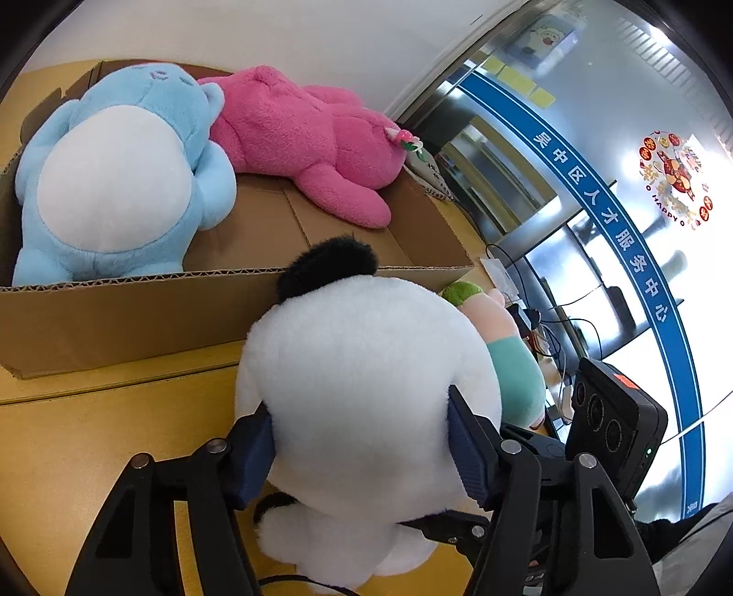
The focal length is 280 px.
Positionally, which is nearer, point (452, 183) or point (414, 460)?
point (414, 460)

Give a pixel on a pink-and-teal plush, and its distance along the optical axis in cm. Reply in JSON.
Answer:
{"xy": [509, 358], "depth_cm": 25.4}

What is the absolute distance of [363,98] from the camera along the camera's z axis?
2.496ft

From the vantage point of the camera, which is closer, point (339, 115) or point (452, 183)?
point (339, 115)

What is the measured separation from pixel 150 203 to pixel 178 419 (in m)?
0.12

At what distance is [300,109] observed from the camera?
232mm

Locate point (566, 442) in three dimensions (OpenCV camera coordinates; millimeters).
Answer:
(145, 89, 144)

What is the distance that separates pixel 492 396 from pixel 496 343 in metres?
0.17

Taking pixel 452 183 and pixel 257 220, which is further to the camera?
pixel 452 183

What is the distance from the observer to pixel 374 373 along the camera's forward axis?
101mm

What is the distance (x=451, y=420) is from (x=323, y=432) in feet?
0.16

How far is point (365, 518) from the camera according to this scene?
102 mm

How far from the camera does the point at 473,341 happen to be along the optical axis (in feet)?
0.41

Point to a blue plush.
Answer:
[124, 179]

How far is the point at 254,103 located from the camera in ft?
0.64

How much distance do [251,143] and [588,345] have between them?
3.009 ft

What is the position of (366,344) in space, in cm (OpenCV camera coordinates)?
(0.2, 1.1, 10.5)

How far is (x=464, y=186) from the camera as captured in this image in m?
0.85

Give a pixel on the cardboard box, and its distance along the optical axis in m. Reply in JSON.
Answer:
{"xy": [138, 312], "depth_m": 0.095}

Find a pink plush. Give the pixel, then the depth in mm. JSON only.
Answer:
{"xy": [312, 142], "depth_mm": 257}

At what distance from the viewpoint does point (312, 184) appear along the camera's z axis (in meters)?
0.29
